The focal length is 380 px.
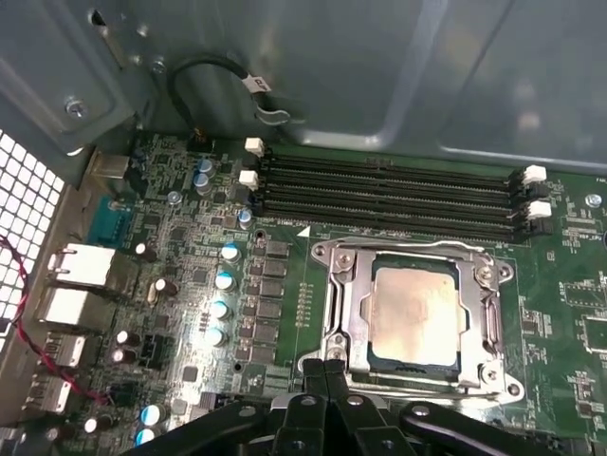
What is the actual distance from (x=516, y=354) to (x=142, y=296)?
0.18 metres

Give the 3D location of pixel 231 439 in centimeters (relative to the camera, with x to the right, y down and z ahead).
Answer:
(-1.8, 5.4, 9.7)

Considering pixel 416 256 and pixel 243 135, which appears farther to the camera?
pixel 243 135

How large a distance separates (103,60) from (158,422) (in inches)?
5.87

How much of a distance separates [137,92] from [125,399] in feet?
0.44

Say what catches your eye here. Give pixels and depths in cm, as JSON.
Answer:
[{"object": "cpu cover", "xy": [353, 304], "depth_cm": 17.9}, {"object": "grey case wall", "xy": [379, 77], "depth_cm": 16.9}]

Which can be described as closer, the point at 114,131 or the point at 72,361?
the point at 72,361

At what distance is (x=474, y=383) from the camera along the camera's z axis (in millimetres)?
166

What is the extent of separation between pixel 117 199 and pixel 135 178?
18mm

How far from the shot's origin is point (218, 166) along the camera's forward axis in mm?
213

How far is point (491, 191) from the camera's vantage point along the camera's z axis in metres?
0.20

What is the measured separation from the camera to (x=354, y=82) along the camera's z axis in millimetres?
174

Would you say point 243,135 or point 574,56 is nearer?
point 574,56

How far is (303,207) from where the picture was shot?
20.2 cm

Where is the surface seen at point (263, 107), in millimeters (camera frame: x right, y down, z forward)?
(-20, -65, 197)

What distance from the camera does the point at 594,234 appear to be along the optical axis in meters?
0.20

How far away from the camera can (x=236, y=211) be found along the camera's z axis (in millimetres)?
201

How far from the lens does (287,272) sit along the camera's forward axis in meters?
0.19
